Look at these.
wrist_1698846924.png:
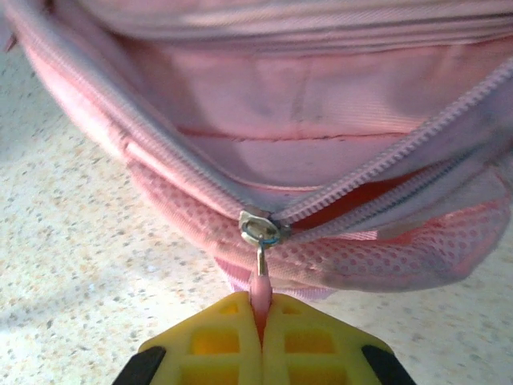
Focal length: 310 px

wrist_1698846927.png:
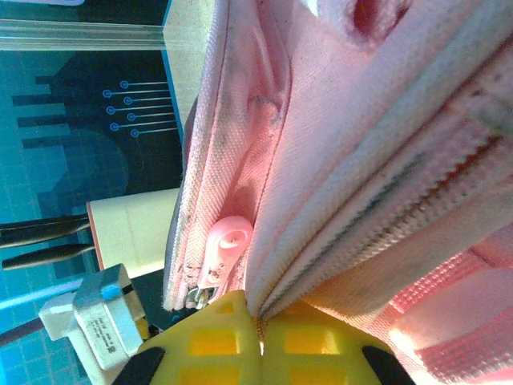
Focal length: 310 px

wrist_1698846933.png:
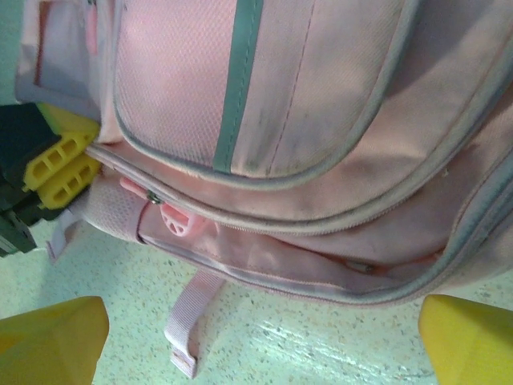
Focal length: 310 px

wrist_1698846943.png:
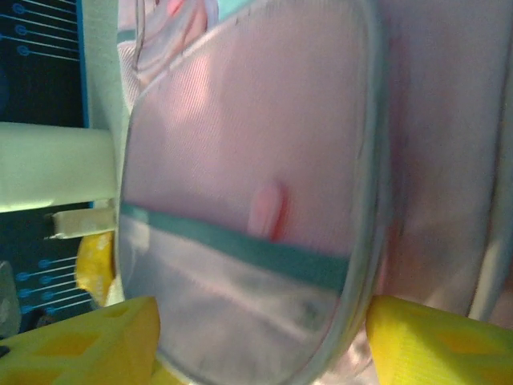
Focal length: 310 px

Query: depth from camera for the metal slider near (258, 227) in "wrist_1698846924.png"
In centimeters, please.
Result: roughly 8.0 centimeters
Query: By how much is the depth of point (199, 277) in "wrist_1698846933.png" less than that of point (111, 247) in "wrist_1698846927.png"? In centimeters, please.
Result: 23.5 centimeters
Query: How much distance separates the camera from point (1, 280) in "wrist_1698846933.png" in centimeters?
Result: roughly 44.8 centimeters
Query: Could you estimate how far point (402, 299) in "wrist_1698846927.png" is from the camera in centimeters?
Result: roughly 9.2 centimeters
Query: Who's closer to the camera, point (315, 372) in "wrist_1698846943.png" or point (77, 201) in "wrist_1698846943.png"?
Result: point (315, 372) in "wrist_1698846943.png"
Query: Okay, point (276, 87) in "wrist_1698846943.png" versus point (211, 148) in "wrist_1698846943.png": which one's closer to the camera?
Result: point (276, 87) in "wrist_1698846943.png"
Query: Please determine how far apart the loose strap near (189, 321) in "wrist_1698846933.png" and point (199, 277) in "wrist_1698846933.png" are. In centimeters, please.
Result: roughly 3.2 centimeters
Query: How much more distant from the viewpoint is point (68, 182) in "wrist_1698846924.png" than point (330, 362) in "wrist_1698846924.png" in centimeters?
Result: roughly 14.9 centimeters
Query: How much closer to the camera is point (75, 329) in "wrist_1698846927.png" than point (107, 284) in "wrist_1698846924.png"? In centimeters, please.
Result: 3.3 centimeters
